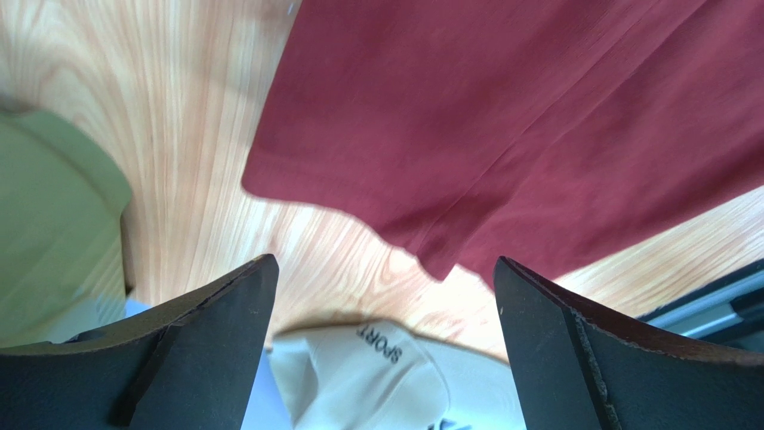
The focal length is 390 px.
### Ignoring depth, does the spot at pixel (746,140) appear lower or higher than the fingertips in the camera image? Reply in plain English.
In the camera image, the spot at pixel (746,140) appears higher than the fingertips.

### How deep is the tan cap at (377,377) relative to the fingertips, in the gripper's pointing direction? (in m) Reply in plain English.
0.020 m or so.

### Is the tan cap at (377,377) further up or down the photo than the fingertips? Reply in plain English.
The tan cap at (377,377) is further down in the photo.

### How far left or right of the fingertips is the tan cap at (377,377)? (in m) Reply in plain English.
Around 0.007 m to the left.

